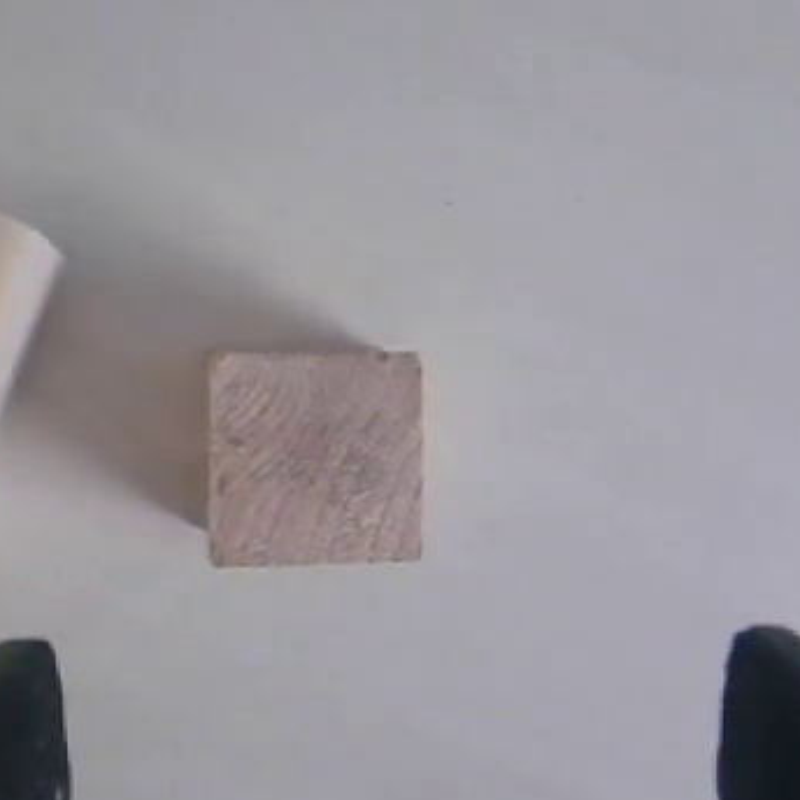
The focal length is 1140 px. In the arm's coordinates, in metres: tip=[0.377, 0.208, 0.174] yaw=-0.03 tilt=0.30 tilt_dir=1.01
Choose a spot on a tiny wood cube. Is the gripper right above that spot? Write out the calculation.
Tiny wood cube: pixel (315, 433)
Going straight down, the gripper lands at: (276, 485)
Offset right in the image ~ 0.010 m
Offset up in the image ~ 0.012 m
Image right, in the arm's axes = (cos(yaw), sin(yaw)) = (cos(-0.03), sin(-0.03)) = (1.000, -0.030)
Image up, in the arm's axes = (-sin(yaw), cos(yaw)) = (0.030, 1.000)
Move = offset right * image right + offset up * image up = 0.010 * (1.000, -0.030) + 0.012 * (0.030, 1.000) = (0.010, 0.012) m
New position = tip + move = (0.377, 0.208) + (0.010, 0.012) = (0.387, 0.220) m
Length of the move = sqrt(0.010**2 + 0.012**2) = 0.016 m
Lined up (within 0.02 m)? 0.016 < 0.02, so yes
